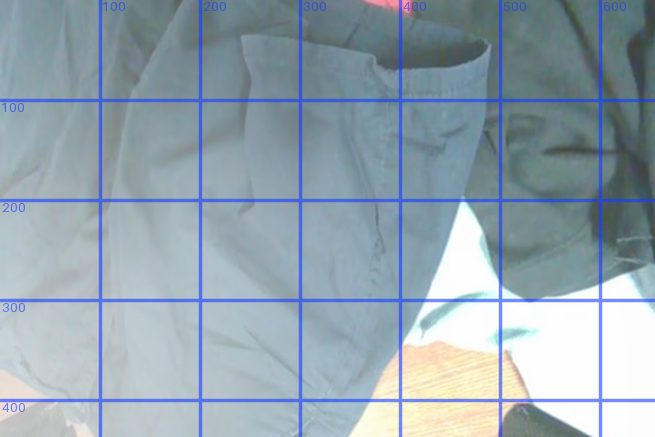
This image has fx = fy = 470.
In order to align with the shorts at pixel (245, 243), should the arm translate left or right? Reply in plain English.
Left for the shorts at pixel (245, 243).
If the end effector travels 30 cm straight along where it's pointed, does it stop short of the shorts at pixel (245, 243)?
No.
